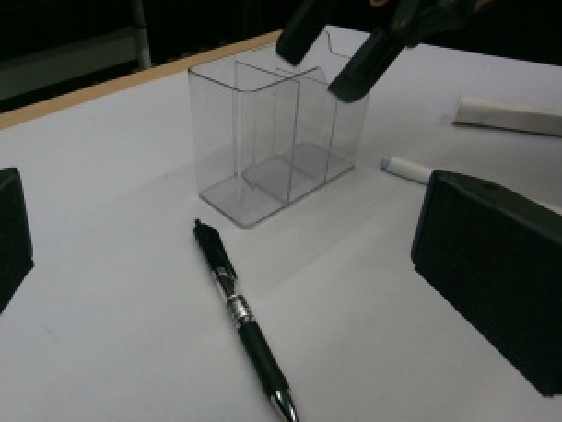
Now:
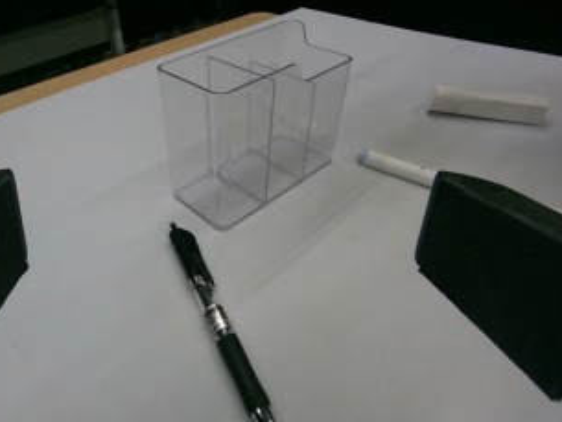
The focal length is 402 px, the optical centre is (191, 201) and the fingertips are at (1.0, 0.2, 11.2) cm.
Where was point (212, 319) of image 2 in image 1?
[234, 308]
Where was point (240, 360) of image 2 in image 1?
[260, 346]
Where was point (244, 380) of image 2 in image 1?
[264, 365]
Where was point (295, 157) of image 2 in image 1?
[318, 162]
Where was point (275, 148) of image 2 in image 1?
[298, 153]
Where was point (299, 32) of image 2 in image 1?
[324, 40]
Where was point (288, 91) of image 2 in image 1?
[312, 94]
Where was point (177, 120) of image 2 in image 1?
[205, 120]
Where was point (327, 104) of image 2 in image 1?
[349, 110]
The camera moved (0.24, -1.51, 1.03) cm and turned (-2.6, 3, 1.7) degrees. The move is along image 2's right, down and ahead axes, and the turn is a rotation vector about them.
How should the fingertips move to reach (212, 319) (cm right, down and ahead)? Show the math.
Match in image 1: (234, 308)
Lens distortion: small
Without the rotation = (234, 308) rotated by (2.6, -3, -1.7) degrees = (215, 287)
Shift in y = 287 − 319 = -32 px
Pixels from centre = 287 − 201 = 86 px
Depth = (focal length × move down − pixels from centre × move ahead) ÷ shift = (402 × (-1.51) − 86 × 1.03) ÷ (-32) = (-607.02 − 88.58) ÷ (-32) = -695.6 ÷ (-32) = 21.7 cm
Right of the camera = (x − centre x) × depth ÷ focal length = (212 − 191) × 21.7 ÷ 402 = 1.1 cm
Down from the camera = (y − centre y) × depth ÷ focal length = (319 − 201) × 21.7 ÷ 402 = 6.4 cm
Offset = (right, down, depth) − fingertips = (1.1, 6.4, 21.7) − (1.0, 0.2, 11.2) = (0.1, 6.2, 10.5) cm
Would closing now pinch that exact spot? no
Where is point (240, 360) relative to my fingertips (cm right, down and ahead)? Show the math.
Match in image 1: (260, 346)
Lens distortion: small
Without the rotation = (260, 346) rotated by (2.6, -3, -1.7) degrees = (242, 323)
Shift in y = 323 − 360 = -37 px
Pixels from centre = 323 − 201 = 122 px
Depth = (focal length × move down − pixels from centre × move ahead) ÷ shift = (402 × (-1.51) − 122 × 1.03) ÷ (-37) = (-607.02 − 125.66) ÷ (-37) = -732.68 ÷ (-37) = 19.8 cm
Right of the camera = (x − centre x) × depth ÷ focal length = (240 − 191) × 19.8 ÷ 402 = 2.4 cm
Down from the camera = (y − centre y) × depth ÷ focal length = (360 − 201) × 19.8 ÷ 402 = 7.8 cm
Offset = (right, down, depth) − fingertips = (2.4, 7.8, 19.8) − (1.0, 0.2, 11.2) = (1.4, 7.6, 8.6) cm
Would closing now pinch that exact spot? no
